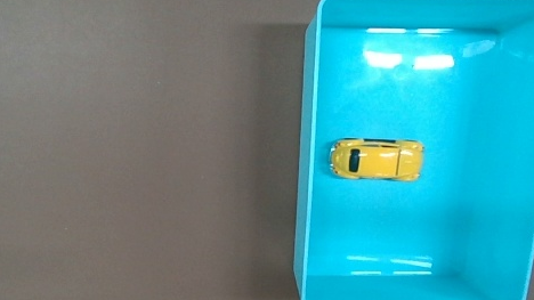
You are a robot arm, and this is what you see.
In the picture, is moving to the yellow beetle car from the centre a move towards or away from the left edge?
Away from.

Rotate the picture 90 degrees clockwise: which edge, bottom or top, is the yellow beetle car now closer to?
Bottom.

